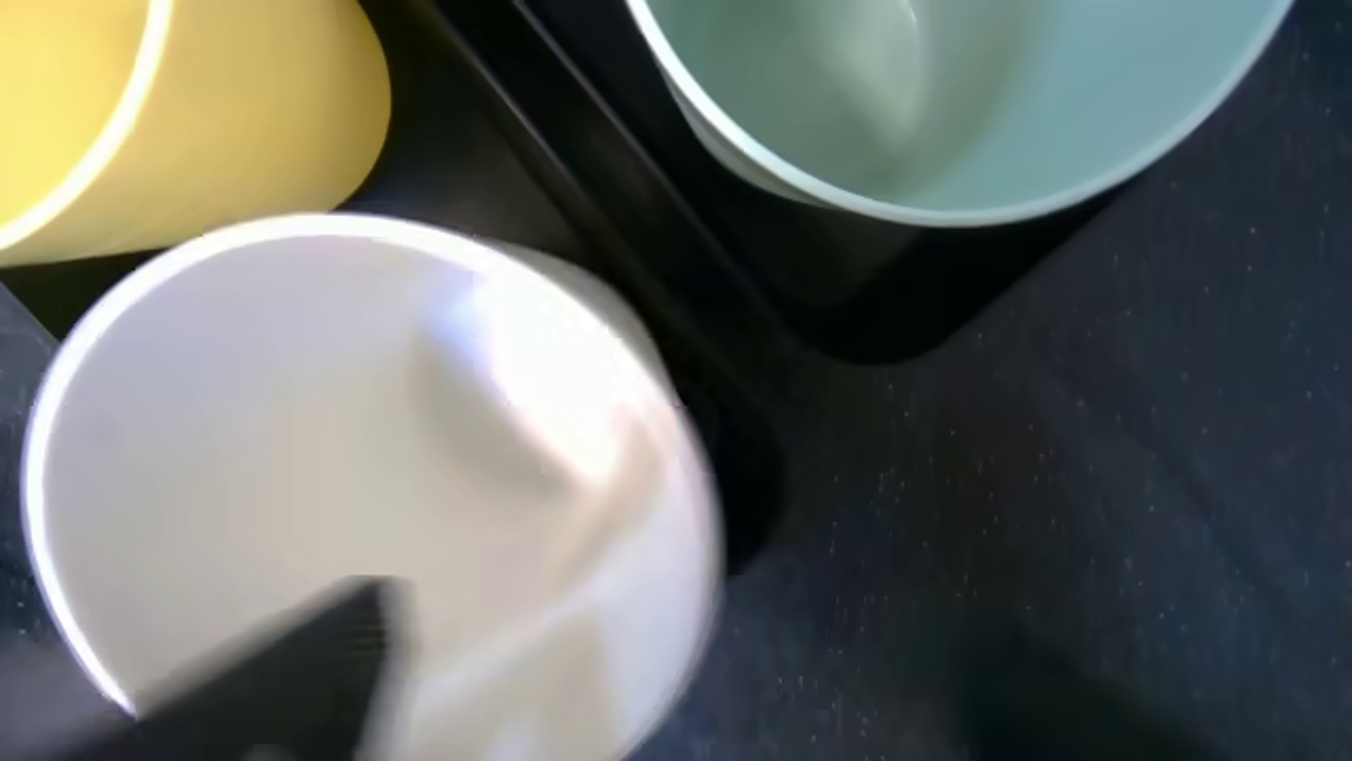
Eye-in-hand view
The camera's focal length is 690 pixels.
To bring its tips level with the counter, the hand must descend 0.067 m.
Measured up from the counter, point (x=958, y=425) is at 0.000 m.
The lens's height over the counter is 0.156 m.
